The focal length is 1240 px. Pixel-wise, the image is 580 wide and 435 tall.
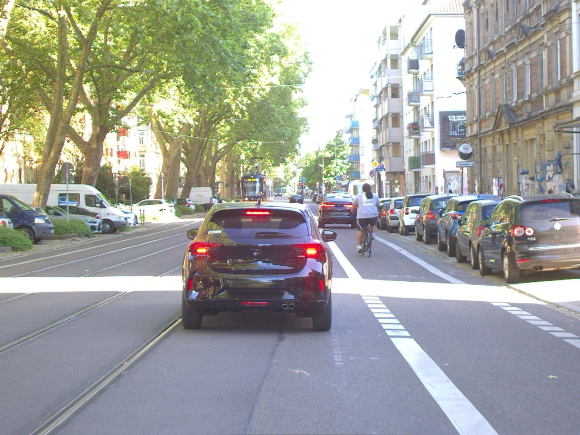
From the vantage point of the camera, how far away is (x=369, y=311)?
54.1 ft

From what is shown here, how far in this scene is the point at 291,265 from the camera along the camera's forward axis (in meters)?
13.2

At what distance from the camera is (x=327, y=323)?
13.6 metres

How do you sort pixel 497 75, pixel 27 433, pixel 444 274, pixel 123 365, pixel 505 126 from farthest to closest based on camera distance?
pixel 497 75 > pixel 505 126 > pixel 444 274 > pixel 123 365 > pixel 27 433

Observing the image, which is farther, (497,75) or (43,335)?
(497,75)

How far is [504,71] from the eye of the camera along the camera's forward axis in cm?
6419

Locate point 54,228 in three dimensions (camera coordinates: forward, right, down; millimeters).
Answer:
(47552, -8995, 437)

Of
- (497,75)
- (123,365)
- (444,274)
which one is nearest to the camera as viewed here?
(123,365)

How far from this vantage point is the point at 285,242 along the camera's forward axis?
524 inches

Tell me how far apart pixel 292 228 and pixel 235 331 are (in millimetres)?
1273

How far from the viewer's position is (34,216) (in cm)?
4737

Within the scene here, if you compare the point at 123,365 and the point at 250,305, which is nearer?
the point at 123,365

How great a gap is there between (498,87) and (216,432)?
195 ft

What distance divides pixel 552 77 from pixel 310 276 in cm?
4041

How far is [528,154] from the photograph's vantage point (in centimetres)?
5697

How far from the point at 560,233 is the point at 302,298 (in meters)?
9.95

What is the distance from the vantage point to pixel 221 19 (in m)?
48.6

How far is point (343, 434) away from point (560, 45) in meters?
42.9

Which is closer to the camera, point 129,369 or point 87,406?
point 87,406

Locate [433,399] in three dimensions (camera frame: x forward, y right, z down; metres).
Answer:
(9.47, 1.09, 1.38)

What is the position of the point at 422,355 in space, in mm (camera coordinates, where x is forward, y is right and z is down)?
(12103, 1288, 1331)

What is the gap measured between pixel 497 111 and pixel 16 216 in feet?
98.7

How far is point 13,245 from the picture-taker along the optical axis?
1582 inches
